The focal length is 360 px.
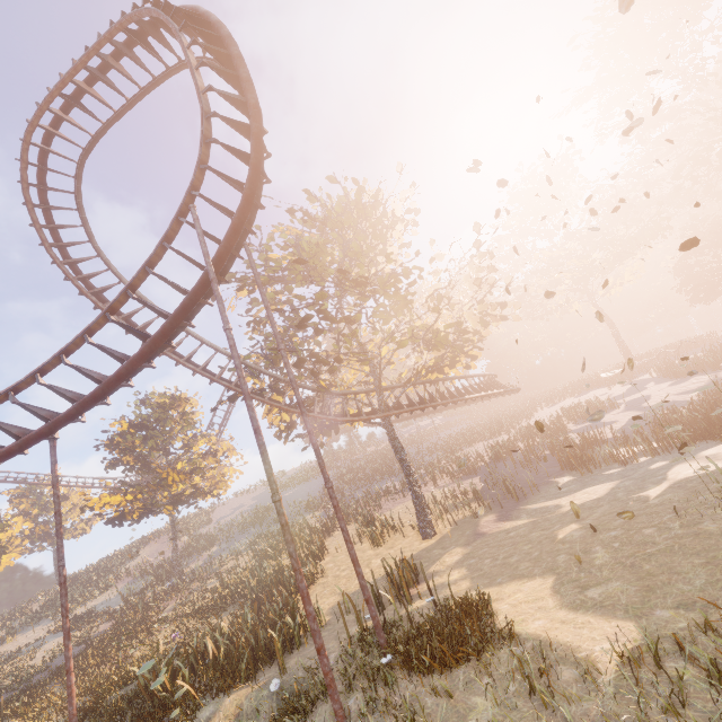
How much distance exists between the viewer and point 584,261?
3544cm

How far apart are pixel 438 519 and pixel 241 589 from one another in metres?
12.9

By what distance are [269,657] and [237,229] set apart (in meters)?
12.9

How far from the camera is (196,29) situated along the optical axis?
10.7 meters

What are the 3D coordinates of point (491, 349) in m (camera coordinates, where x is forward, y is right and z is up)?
(78.31, 28.27, 2.57)

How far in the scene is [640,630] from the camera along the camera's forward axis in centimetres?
509

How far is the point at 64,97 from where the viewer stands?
15164 mm

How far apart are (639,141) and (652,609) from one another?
43808mm

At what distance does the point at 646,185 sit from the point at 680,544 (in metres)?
44.3

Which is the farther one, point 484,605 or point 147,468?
point 147,468

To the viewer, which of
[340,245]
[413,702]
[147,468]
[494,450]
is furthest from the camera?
[147,468]

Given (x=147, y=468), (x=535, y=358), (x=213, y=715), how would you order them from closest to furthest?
(x=213, y=715), (x=147, y=468), (x=535, y=358)

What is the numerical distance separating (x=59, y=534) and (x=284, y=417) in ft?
34.9

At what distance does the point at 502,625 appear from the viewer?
7.05 m

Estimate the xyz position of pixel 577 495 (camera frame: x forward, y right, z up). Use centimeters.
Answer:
(1507, 902, -563)

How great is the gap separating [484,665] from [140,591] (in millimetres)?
36611

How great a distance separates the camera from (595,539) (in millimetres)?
9391

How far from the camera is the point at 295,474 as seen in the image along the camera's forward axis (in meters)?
66.6

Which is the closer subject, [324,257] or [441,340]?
[441,340]

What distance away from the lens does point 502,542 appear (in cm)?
1318

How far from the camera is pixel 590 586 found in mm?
7277

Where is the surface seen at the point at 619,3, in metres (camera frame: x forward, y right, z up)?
(6.79, 4.87, 6.72)

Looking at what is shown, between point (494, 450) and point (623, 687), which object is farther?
point (494, 450)
